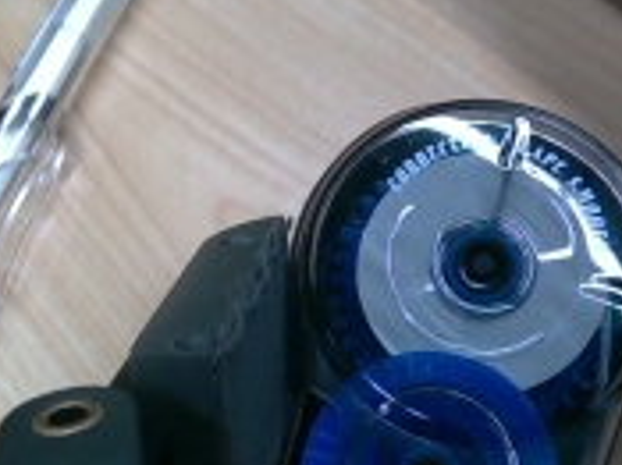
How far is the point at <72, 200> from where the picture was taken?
Looks like 14.5 centimetres.

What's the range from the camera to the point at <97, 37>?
Estimated at 15.8 centimetres.

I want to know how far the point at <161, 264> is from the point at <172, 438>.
About 6.9 centimetres.

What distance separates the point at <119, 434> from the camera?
I'd estimate 6.5 centimetres.

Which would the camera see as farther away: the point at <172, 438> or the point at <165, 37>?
That's the point at <165, 37>.

